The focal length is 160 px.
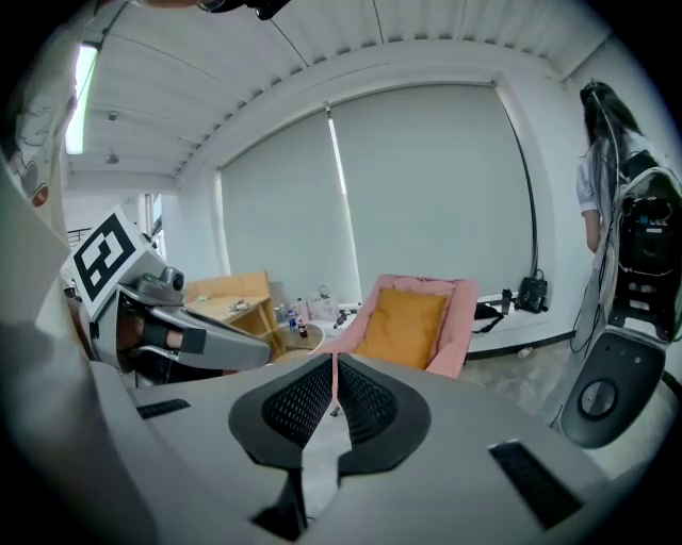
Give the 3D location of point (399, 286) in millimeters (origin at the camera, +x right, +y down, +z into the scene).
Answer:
(378, 91, 964)

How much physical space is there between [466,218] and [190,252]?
351.5 cm

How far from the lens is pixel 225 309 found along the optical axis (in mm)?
1269

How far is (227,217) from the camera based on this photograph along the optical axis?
1.850m

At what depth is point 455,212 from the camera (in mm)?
1084

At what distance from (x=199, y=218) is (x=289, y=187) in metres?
1.495

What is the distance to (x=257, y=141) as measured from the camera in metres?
1.477

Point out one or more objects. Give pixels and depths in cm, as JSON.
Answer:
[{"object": "pillow", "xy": [403, 328], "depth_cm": 69.6}]

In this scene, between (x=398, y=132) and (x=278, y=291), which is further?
(x=278, y=291)

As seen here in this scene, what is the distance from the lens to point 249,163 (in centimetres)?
158.3

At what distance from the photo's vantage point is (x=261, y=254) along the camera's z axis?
177.8 centimetres

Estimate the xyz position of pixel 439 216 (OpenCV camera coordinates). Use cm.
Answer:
(81.4, -45.0, 113.3)

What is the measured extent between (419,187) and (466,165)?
0.467m

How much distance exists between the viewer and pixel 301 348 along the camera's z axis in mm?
1385

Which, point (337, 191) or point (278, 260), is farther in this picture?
point (278, 260)

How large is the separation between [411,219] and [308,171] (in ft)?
3.492

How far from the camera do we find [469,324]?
531mm
